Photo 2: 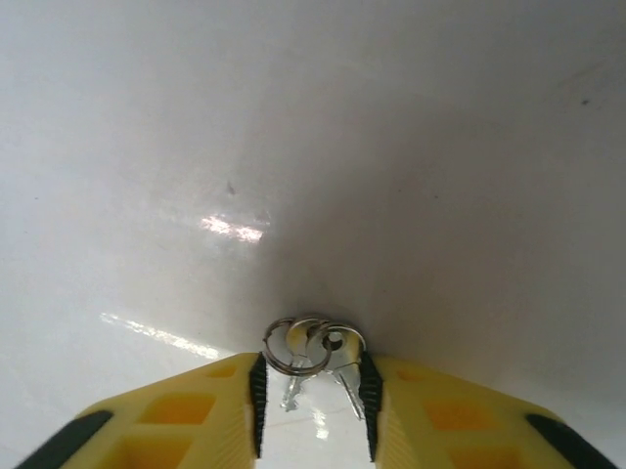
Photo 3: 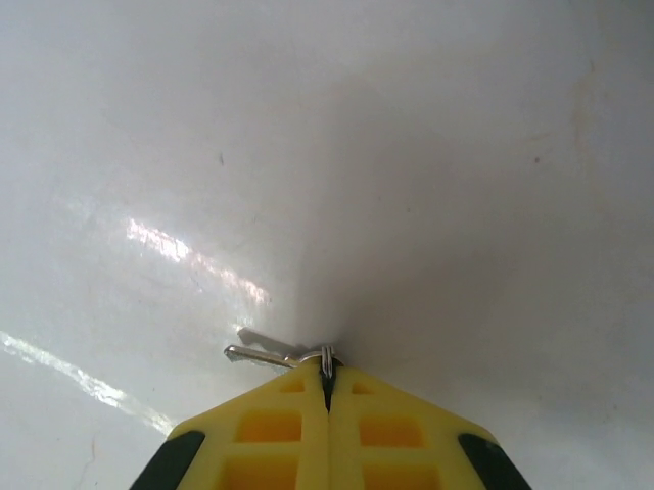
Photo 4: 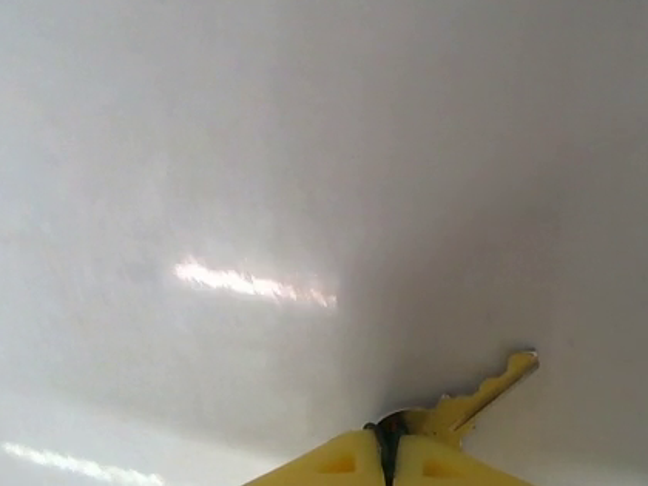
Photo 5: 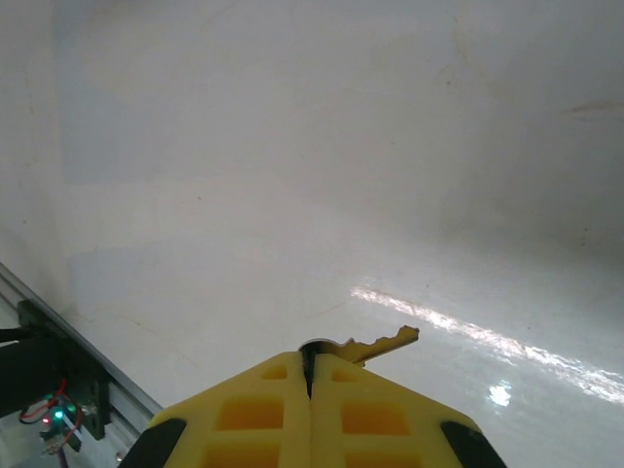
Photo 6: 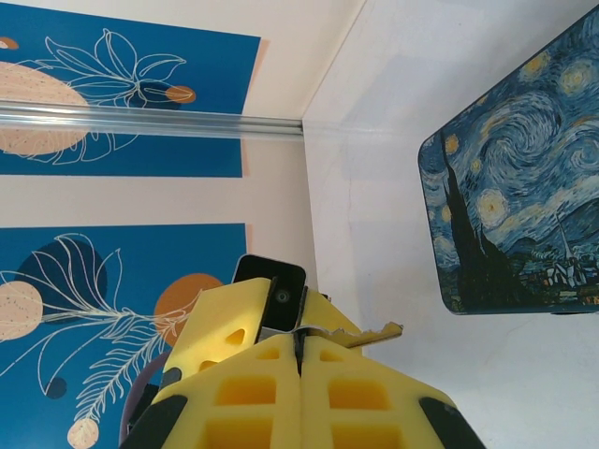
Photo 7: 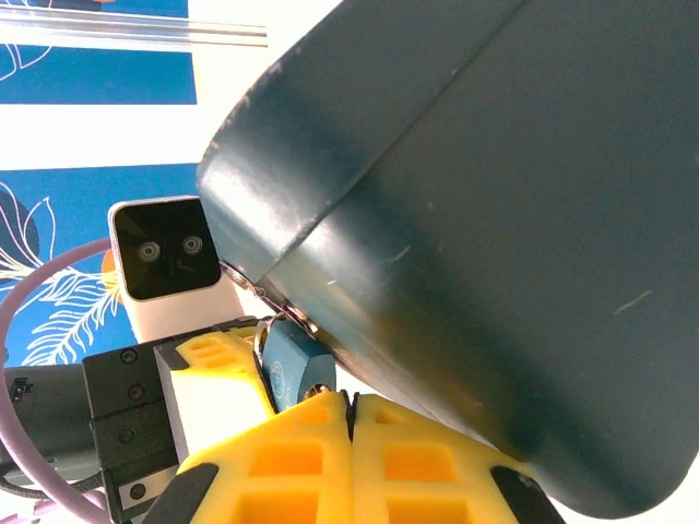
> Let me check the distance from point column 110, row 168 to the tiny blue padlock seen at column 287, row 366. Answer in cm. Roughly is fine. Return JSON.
{"answer_cm": 76}
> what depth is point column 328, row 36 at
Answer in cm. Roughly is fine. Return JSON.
{"answer_cm": 6}
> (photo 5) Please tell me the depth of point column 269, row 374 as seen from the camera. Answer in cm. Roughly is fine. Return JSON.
{"answer_cm": 8}
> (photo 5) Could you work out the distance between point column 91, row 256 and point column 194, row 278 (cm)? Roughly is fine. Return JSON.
{"answer_cm": 14}
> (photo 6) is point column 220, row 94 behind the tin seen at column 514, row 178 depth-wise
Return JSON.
{"answer": true}
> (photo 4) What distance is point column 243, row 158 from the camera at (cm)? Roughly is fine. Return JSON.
{"answer_cm": 9}
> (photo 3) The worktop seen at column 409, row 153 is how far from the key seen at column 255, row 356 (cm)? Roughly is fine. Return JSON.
{"answer_cm": 6}
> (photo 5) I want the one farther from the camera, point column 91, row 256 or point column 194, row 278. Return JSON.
{"answer": "point column 91, row 256"}
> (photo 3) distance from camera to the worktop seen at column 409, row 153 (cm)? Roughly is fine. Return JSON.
{"answer_cm": 8}
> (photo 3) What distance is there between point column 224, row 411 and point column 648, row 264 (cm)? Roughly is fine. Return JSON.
{"answer_cm": 9}
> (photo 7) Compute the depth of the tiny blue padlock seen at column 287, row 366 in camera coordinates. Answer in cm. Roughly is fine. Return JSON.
{"answer_cm": 12}
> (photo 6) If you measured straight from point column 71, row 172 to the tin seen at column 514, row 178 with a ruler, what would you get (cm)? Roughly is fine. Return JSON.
{"answer_cm": 80}
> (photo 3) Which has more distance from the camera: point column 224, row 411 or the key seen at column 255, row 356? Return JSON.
{"answer": "key seen at column 255, row 356"}
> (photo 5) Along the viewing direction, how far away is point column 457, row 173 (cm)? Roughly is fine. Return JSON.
{"answer_cm": 13}
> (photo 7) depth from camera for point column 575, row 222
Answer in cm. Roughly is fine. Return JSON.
{"answer_cm": 6}
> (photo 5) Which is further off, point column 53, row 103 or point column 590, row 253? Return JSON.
{"answer": "point column 53, row 103"}
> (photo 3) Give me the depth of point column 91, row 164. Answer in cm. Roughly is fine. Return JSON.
{"answer_cm": 9}
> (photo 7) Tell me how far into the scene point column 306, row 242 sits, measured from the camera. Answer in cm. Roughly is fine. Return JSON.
{"answer_cm": 7}
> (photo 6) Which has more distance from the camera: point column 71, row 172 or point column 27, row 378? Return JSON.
{"answer": "point column 71, row 172"}
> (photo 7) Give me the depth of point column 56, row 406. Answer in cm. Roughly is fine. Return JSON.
{"answer_cm": 21}
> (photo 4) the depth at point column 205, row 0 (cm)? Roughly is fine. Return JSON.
{"answer_cm": 8}
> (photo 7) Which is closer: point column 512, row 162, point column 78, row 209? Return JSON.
{"answer": "point column 512, row 162"}
